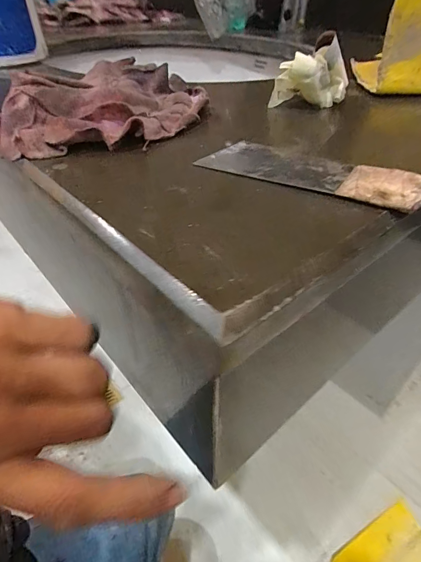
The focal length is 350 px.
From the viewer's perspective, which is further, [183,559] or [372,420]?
[372,420]

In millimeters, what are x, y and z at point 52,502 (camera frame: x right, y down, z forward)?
(-61, 85, 130)

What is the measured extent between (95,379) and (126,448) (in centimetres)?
80.7

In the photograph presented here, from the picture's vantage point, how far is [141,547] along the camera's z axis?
0.496 metres

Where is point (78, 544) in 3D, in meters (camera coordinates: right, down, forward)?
(-0.186, 0.372, 0.480)

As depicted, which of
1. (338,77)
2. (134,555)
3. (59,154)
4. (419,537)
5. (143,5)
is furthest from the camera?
(143,5)

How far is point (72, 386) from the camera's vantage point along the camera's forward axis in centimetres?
14.8

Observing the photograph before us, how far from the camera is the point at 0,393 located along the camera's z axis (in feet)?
0.427

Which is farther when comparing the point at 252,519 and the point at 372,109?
the point at 252,519

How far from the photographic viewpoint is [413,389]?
0.968m

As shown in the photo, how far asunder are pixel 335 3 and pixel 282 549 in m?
1.101

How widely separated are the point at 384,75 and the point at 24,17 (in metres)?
0.338

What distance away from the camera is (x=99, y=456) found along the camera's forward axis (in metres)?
0.849

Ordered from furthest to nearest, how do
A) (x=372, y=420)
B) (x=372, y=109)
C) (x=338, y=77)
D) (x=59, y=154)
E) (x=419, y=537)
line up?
1. (x=372, y=420)
2. (x=372, y=109)
3. (x=338, y=77)
4. (x=419, y=537)
5. (x=59, y=154)

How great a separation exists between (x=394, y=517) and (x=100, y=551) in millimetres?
437

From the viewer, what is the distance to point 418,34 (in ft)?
0.795

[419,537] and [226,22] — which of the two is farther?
[226,22]

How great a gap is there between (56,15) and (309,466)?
111.4cm

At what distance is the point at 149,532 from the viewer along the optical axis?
53.3cm

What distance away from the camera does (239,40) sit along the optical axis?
578 millimetres

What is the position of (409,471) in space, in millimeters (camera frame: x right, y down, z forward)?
(483, 463, 841)

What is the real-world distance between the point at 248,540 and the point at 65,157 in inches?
32.59

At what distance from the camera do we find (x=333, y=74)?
0.237 m
